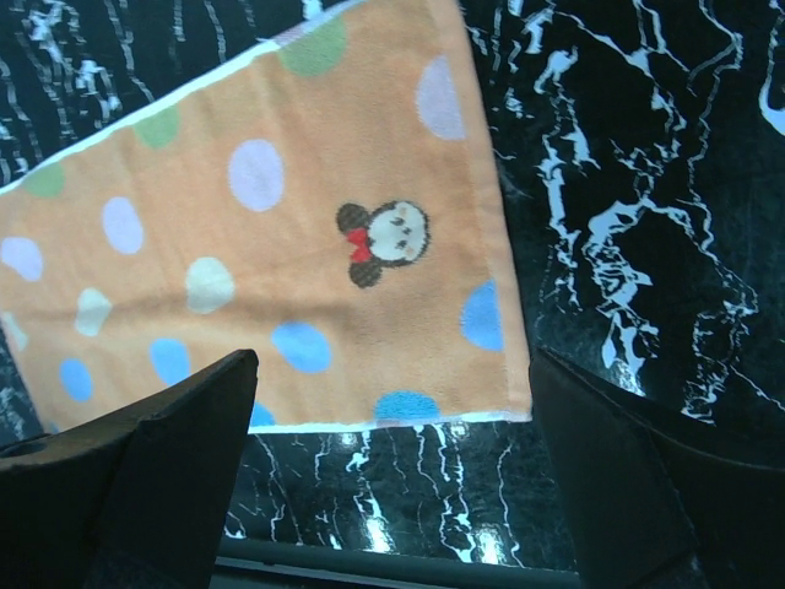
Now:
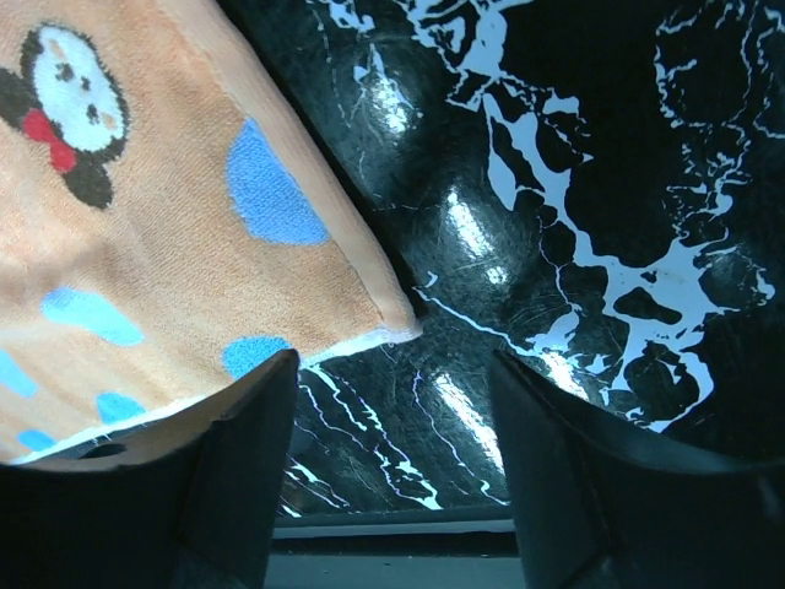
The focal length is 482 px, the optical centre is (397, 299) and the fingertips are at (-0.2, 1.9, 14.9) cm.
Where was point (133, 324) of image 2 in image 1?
[332, 359]
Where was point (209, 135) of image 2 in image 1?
[468, 279]
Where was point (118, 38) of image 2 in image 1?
[444, 222]
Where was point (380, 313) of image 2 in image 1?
[509, 401]
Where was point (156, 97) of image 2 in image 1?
[446, 252]
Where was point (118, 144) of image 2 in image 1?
[403, 262]
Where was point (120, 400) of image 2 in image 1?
[259, 410]
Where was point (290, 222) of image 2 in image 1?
[485, 335]
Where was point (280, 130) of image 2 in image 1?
[506, 290]
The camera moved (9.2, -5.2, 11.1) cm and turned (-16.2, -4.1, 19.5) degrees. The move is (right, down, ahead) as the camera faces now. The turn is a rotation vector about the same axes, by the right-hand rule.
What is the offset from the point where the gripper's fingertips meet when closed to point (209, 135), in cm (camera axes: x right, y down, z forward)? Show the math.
In image 1: (468, 279)
Lens distortion: small
With the camera's turn undone = (468, 279) rotated by (16.2, 4.1, -19.5) degrees = (473, 107)
Disparity in x = 473 − 209 = 264 px
Pixels from centre = 473 − 397 = 76 px
Depth = (focal length × move right − pixels from centre × move ahead) / disparity = (482 × 9.2 − 76 × 11.1) / 264 = (4434.4 − 843.6) / 264 = 3590.8 / 264 = 13.6 cm
Right of the camera = (x − centre x) × depth / focal length = (209 − 397) × 13.6 / 482 = -5.3 cm
Down from the camera = (y − centre y) × depth / focal length = (135 − 299) × 13.6 / 482 = -4.6 cm
Offset = (right, down, depth) − fingertips = (-5.3, -4.6, 13.6) − (-0.2, 1.9, 14.9) = (-5.1, -6.5, -1.3) cm
Between the fingers? no
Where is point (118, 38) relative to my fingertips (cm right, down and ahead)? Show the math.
In image 1: (444, 222)
Lens distortion: small
With the camera's turn undone = (444, 222) rotated by (16.2, 4.1, -19.5) degrees = (429, 54)
Disparity in x = 429 − 118 = 311 px
Pixels from centre = 429 − 397 = 32 px
Depth = (focal length × move right − pixels from centre × move ahead) / disparity = (482 × 9.2 − 32 × 11.1) / 311 = (4434.4 − 355.2) / 311 = 4079.2 / 311 = 13.1 cm
Right of the camera ≈ -7.7 cm
Down from the camera ≈ -7.2 cm
Offset = (right, down, depth) − fingertips = (-7.7, -7.2, 13.1) − (-0.2, 1.9, 14.9) = (-7.5, -9.1, -1.8) cm
Between the fingers? no
